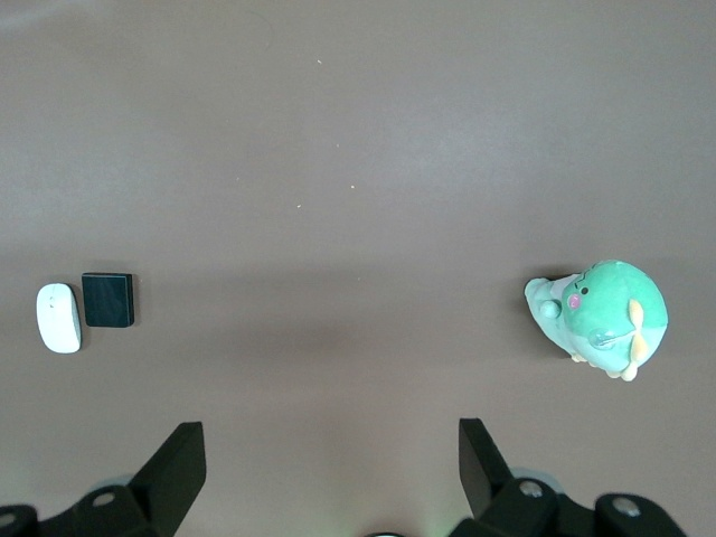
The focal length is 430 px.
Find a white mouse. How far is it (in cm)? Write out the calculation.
Position in the image: (58, 319)
Endpoints: (50, 283), (64, 352)
Size in the image = sqrt((64 - 50)**2 + (352 - 283)**2) = 70 px
Actual size ~ 11.2 cm
Depth = focal length * actual size / size in the image = 430 * 11.2 / 70 = 68.8 cm
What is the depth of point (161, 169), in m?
0.637
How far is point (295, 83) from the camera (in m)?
0.602
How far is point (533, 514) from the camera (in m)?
0.095
